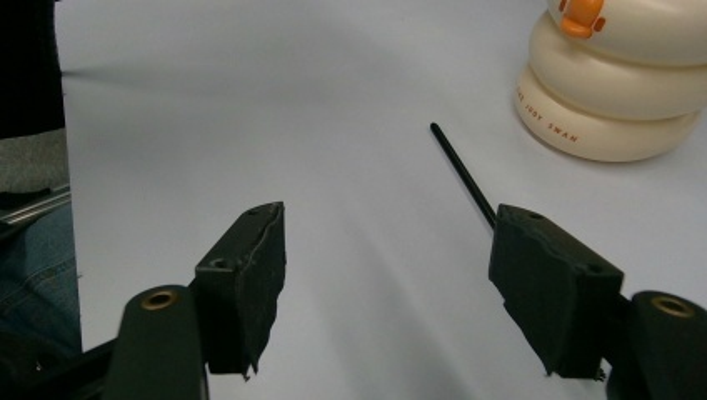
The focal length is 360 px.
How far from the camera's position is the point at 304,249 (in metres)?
0.204

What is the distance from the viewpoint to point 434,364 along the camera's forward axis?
0.161 m

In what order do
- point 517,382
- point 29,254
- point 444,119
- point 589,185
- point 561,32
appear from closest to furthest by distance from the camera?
point 517,382 → point 561,32 → point 589,185 → point 444,119 → point 29,254

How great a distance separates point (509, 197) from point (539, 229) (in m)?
0.136

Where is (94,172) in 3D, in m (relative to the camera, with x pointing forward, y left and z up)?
(0.258, 0.186, 0.020)

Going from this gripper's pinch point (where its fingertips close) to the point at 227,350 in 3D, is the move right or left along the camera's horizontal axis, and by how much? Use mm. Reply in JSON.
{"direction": "left", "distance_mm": 34}

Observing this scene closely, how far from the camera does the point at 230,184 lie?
23.9 centimetres

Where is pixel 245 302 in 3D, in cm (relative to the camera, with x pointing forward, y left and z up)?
(7.1, 2.1, -2.0)

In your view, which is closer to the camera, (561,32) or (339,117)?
(561,32)

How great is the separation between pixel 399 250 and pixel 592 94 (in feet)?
0.424

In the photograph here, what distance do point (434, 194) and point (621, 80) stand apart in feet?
0.352

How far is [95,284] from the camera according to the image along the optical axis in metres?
0.204

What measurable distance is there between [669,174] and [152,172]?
328 mm

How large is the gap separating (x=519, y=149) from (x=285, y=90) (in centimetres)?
18.2

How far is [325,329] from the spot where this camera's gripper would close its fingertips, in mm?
88

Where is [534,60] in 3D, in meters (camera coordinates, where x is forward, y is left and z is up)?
(0.211, -0.106, 0.082)

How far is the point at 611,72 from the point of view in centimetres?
17.6

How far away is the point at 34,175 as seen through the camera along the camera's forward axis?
1070 millimetres

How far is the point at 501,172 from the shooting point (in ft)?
0.727

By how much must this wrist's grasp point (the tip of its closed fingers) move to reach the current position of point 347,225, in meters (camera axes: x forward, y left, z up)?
(0.098, 0.012, -0.008)

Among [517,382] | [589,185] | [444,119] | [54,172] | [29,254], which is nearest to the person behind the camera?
[517,382]

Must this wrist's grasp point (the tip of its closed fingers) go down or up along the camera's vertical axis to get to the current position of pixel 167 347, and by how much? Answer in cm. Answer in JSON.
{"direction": "down", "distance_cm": 1.6}

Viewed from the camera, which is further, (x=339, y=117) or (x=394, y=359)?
(x=339, y=117)

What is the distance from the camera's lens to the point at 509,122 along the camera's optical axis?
24.6 centimetres

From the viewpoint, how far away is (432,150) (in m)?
0.238

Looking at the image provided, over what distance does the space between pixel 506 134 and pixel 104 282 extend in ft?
0.860
